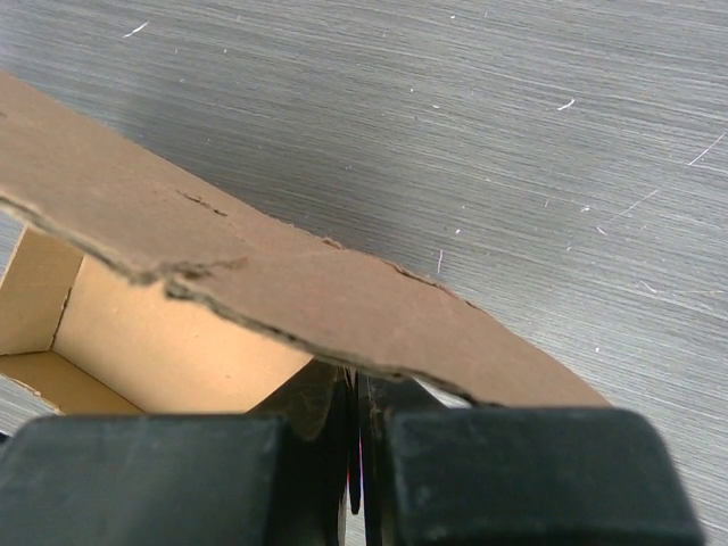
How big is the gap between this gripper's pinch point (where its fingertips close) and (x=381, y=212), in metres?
0.193

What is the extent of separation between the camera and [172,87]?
1.177 ft

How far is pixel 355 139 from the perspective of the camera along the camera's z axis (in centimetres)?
33.1

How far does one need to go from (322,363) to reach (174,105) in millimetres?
330

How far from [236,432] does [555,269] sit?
1.010 ft

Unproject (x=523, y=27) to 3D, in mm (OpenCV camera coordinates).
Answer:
(115, -174, 307)

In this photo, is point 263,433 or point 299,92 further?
point 299,92

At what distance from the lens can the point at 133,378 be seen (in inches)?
14.47

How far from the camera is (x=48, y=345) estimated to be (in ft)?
1.234

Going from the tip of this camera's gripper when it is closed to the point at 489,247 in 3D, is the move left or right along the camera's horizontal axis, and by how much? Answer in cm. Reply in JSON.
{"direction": "right", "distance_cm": 9.5}

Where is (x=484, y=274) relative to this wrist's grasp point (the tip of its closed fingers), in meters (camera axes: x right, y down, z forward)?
(0.092, -0.020, 0.167)

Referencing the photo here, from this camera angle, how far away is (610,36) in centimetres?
29.6

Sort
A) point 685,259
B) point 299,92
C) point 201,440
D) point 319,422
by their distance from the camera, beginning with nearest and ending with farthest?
point 201,440 → point 319,422 → point 685,259 → point 299,92

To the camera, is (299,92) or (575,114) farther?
(299,92)

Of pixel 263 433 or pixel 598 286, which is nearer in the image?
pixel 263 433

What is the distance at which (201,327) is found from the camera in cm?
35.3

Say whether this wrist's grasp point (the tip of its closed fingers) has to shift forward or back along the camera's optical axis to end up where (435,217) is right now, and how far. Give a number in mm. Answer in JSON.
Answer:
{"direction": "forward", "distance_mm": 173}

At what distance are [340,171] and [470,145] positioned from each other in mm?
95

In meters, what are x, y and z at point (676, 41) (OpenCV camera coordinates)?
(0.208, -0.155, 0.289)

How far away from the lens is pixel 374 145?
1.079 feet

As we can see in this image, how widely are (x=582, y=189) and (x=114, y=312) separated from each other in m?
0.372

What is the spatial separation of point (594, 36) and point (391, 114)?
0.144 metres

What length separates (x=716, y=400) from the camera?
0.953 feet

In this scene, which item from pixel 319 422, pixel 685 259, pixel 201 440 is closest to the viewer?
pixel 201 440

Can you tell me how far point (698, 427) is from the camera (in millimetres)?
293

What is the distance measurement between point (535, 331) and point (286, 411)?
0.269 m

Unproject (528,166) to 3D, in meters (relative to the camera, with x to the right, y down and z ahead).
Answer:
(0.118, -0.077, 0.309)
